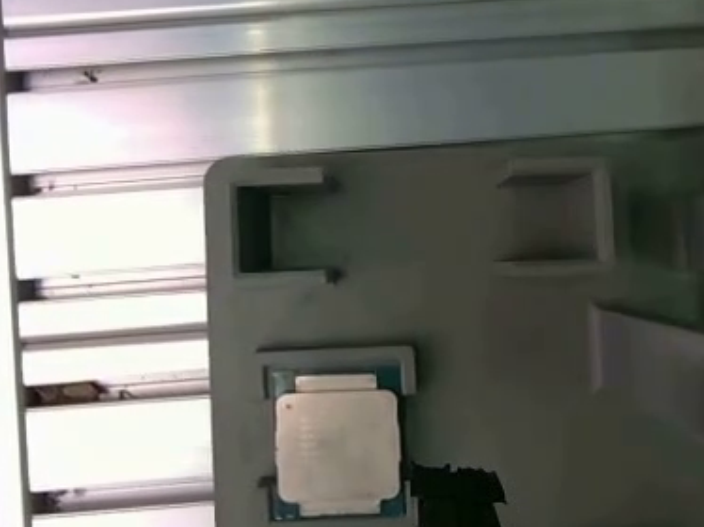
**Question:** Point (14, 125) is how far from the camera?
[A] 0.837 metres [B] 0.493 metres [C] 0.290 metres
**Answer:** C

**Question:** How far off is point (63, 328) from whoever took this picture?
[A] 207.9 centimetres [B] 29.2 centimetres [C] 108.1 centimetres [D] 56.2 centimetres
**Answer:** B

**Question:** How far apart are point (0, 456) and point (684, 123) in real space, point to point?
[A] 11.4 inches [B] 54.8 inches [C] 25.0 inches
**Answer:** A

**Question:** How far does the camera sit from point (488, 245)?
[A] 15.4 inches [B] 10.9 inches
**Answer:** B

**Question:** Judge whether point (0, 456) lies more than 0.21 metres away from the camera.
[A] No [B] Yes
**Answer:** B

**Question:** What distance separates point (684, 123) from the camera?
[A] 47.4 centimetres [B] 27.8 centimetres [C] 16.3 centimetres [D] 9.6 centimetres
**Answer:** B

